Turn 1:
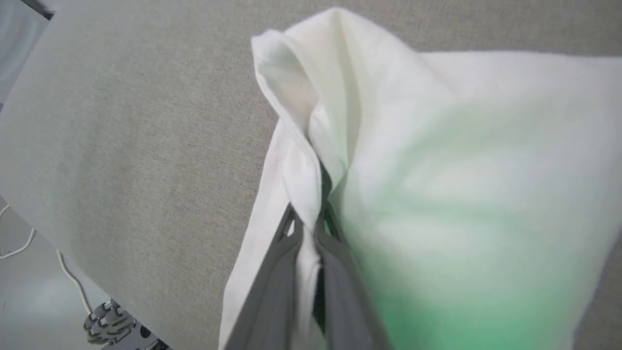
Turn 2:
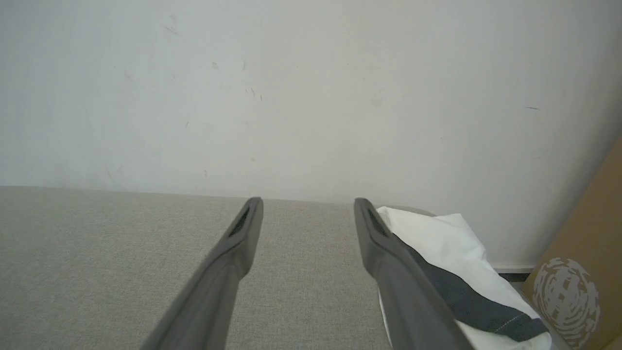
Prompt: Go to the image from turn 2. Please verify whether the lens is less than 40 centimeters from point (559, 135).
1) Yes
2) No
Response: 2) No

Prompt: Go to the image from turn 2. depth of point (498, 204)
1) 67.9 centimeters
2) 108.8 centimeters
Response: 1) 67.9 centimeters

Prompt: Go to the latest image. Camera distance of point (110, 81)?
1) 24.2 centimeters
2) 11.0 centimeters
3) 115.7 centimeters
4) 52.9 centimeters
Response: 4) 52.9 centimeters

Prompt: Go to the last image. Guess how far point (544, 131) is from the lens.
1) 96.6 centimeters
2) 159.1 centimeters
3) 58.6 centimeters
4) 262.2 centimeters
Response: 3) 58.6 centimeters

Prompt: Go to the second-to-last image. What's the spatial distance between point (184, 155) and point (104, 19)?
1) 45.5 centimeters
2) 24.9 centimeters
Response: 2) 24.9 centimeters

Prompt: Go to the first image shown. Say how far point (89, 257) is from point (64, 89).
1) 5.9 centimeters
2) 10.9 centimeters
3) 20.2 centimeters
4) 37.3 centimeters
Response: 3) 20.2 centimeters

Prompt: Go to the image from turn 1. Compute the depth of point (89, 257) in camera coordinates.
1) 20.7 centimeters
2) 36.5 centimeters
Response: 1) 20.7 centimeters

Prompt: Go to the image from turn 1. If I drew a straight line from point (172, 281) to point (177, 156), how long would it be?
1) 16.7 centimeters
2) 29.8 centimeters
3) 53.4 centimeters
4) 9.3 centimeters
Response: 4) 9.3 centimeters

